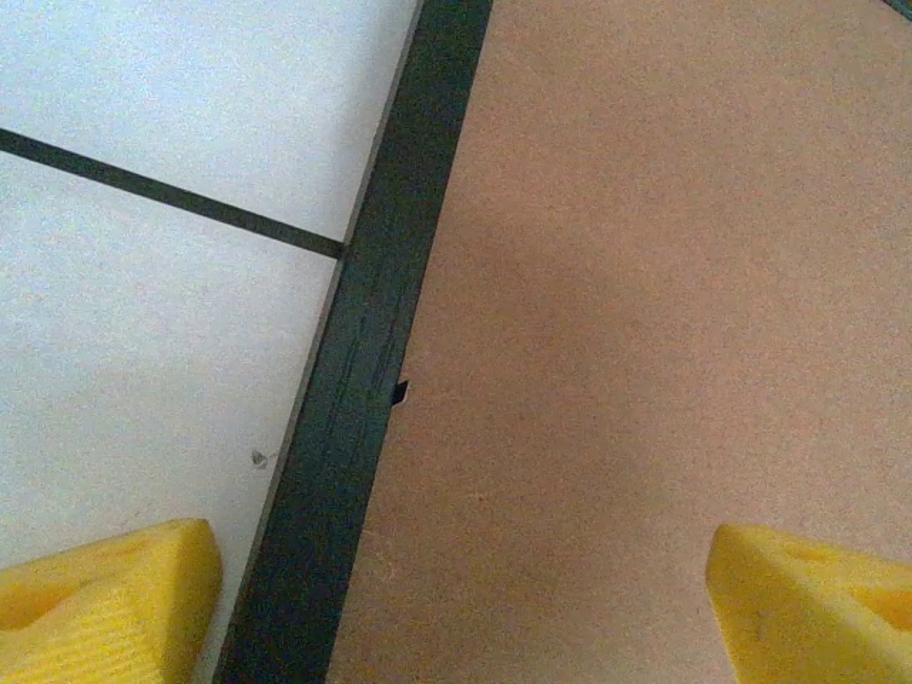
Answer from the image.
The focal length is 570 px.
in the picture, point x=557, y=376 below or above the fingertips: above
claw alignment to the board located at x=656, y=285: 2.0 in to the right and 0.8 in up
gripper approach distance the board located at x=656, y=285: 2.7 in
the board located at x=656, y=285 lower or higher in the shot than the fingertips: higher
